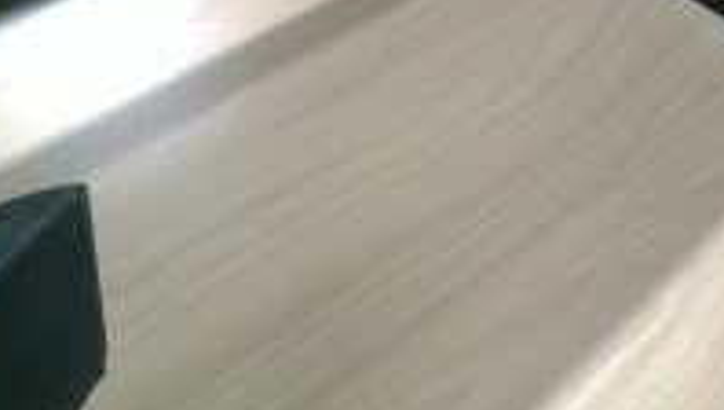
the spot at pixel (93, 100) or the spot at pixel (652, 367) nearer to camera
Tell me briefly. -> Going with the spot at pixel (652, 367).
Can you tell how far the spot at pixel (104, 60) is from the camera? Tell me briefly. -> 34.1 cm from the camera.
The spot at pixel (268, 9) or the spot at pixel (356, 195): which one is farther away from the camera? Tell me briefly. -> The farther one is the spot at pixel (268, 9).
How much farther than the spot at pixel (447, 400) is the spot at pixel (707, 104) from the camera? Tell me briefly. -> I'd say 9.3 cm.
